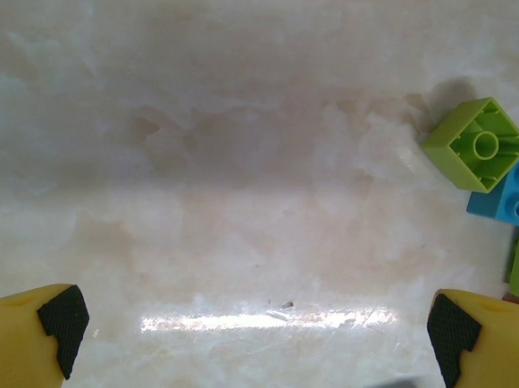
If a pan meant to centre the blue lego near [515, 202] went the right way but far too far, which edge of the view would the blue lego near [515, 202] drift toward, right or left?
Left
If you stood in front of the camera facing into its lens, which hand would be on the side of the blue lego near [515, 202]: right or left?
Left
